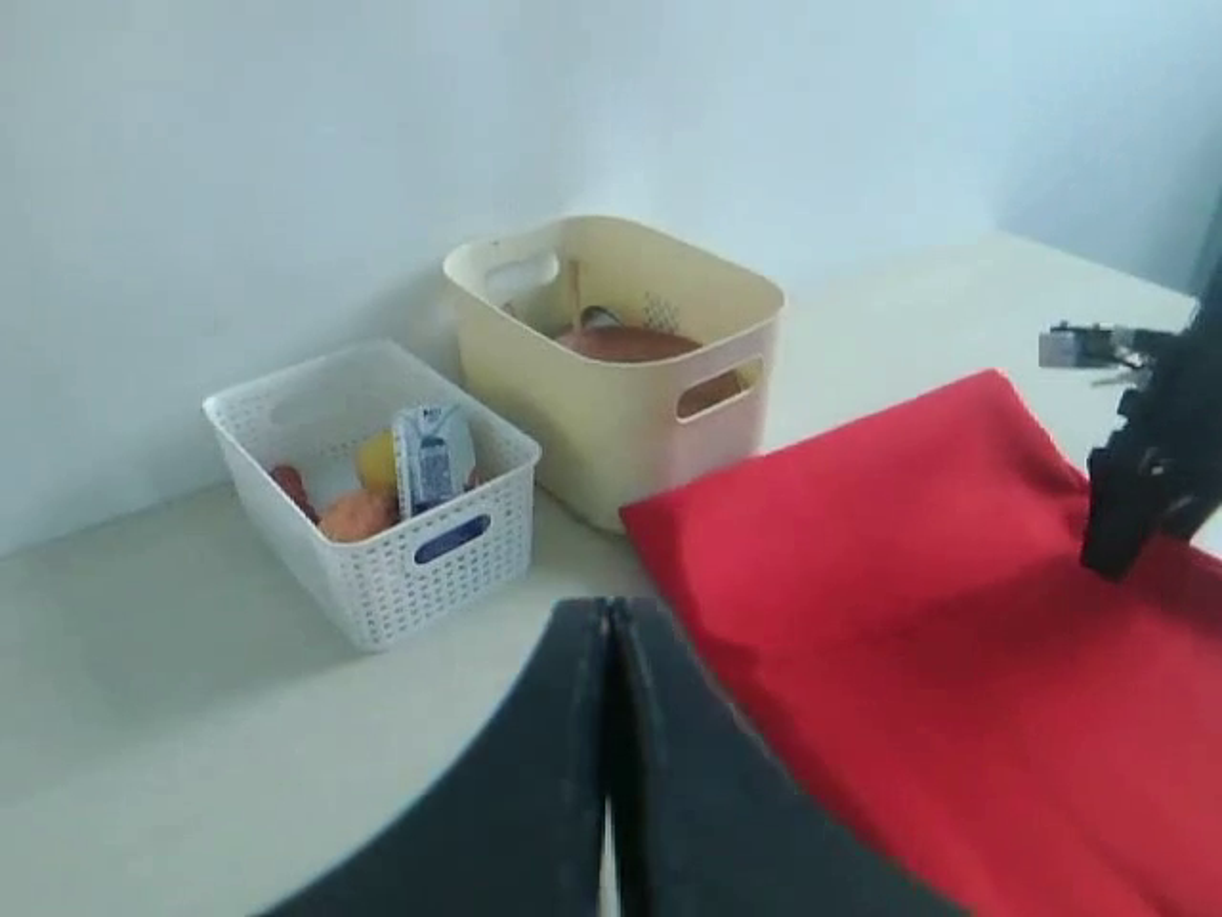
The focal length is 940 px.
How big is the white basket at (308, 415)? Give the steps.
Actual size ≈ 17.5 cm
Edges: (266, 540), (496, 415)
Size in pixels = √((496 - 266)² + (540 - 415)²) = 262 px
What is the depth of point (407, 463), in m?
0.597
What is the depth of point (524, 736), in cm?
8.3
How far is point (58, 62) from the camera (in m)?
0.535
